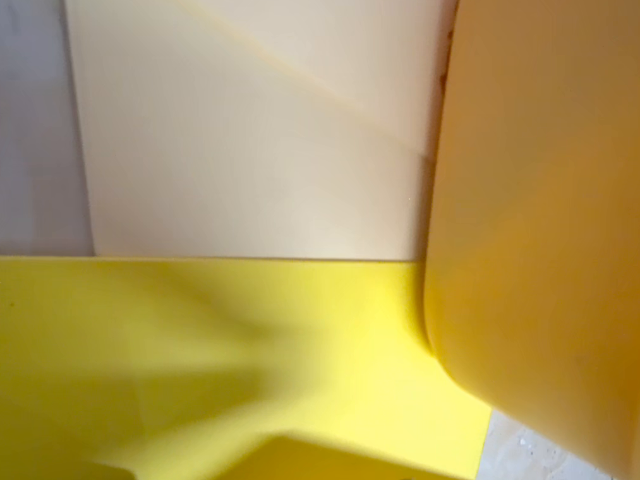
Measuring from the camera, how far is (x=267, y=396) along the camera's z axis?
10.9cm

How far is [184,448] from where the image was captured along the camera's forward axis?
0.095 metres

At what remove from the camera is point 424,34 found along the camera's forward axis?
128mm

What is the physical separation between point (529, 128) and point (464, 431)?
122mm

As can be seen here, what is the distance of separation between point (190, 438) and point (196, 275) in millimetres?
38

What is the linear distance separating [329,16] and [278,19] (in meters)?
0.015

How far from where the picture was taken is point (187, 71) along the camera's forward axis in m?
0.083

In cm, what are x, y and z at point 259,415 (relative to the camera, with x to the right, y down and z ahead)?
(-1.7, 4.4, 10.8)

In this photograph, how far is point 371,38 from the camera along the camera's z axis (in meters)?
0.114

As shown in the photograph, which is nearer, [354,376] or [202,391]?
[202,391]

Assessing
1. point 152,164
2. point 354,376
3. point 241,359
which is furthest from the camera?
point 354,376

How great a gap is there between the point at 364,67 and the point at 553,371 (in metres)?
0.081

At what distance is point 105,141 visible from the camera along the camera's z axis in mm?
75

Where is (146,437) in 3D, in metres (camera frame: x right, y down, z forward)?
(-0.039, 0.042, 0.088)

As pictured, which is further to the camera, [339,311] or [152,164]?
[339,311]

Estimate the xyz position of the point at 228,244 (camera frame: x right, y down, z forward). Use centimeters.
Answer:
(-2.1, 0.1, 9.5)

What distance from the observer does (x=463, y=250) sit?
0.120 metres

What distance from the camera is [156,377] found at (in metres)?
0.087

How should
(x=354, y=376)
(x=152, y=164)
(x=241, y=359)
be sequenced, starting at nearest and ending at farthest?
(x=152, y=164), (x=241, y=359), (x=354, y=376)

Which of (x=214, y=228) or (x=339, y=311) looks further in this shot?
(x=339, y=311)

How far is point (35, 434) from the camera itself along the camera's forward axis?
0.072 meters

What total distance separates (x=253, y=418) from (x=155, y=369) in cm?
3.2

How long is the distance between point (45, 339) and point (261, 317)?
4.9 centimetres
